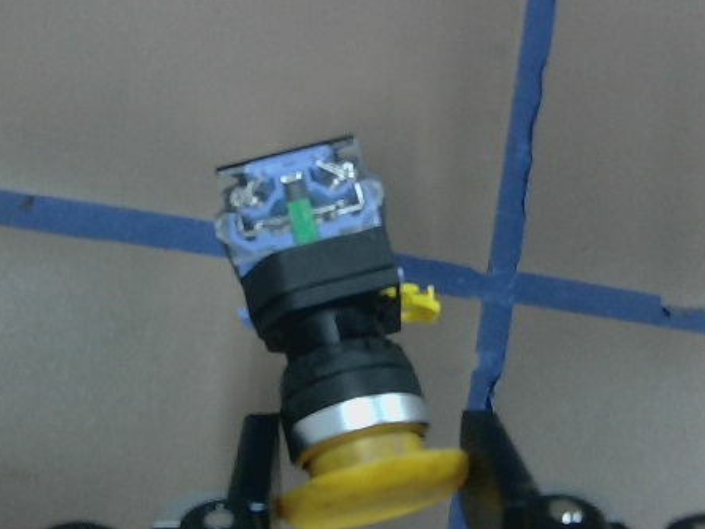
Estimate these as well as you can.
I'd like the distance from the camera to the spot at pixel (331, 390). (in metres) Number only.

0.138

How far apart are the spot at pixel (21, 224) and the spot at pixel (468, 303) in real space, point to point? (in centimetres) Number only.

13.0

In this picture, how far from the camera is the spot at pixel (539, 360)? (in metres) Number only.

0.229

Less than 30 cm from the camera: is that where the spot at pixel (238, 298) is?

Yes.

